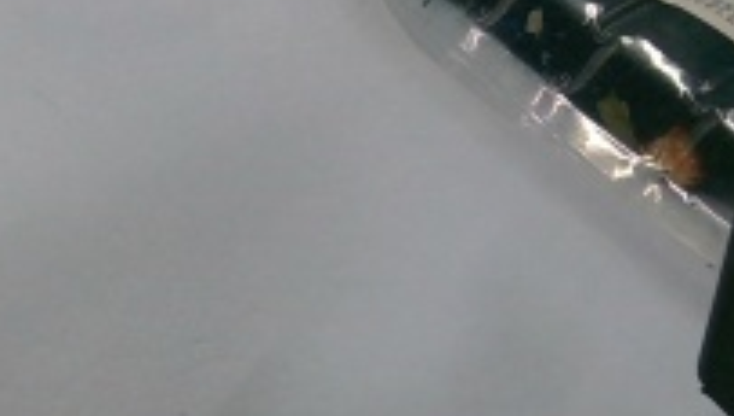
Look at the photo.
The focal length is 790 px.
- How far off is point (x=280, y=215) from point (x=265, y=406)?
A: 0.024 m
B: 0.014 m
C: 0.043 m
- C
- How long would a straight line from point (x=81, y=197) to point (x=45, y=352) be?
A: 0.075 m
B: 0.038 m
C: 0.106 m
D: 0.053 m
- B
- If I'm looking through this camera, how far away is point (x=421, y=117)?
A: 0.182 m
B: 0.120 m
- A
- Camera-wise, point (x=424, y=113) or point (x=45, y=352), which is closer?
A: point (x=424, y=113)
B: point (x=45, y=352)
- B
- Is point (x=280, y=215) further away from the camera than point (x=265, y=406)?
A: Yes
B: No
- A
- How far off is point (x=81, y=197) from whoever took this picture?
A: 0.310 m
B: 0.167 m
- B
